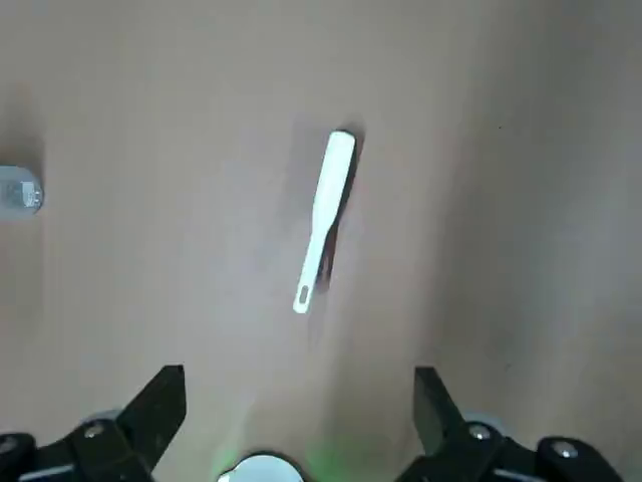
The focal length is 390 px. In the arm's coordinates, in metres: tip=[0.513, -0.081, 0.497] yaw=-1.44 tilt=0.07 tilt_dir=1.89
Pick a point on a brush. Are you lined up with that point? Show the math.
Brush: at (323, 216)
Going straight down, the gripper lands at: (342, 235)
Gap right in the picture ≈ -0.027 m
Gap up in the picture ≈ 0.035 m
Picture right, in the arm's axes = (cos(yaw), sin(yaw)) = (cos(-1.44), sin(-1.44)) = (0.130, -0.991)
Picture up, in the arm's axes = (-sin(yaw), cos(yaw)) = (0.991, 0.130)
Move = gap right * picture right + gap up * picture up = -0.027 * (0.130, -0.991) + 0.035 * (0.991, 0.130) = (0.031, 0.031) m
Goal = tip + move = (0.513, -0.081) + (0.031, 0.031) = (0.544, -0.050) m
Length of the move = sqrt(0.031^2 + 0.031^2) = 0.044 m
Lined up (within 0.02 m)? 0.044 >= 0.02, so no
